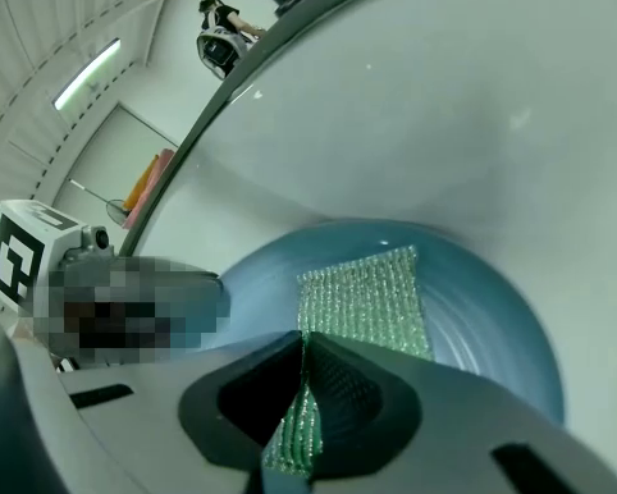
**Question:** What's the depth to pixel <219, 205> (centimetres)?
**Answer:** Its depth is about 20.7 cm.

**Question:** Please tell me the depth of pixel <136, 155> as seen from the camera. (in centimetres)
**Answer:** Roughly 277.8 cm.

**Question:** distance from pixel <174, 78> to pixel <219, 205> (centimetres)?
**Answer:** Approximately 452.2 cm.

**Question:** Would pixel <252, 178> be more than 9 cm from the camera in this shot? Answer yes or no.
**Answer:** yes

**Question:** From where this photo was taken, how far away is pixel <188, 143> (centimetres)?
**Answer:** About 17.5 cm.

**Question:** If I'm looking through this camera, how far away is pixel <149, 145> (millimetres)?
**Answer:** Looks like 2902 mm.

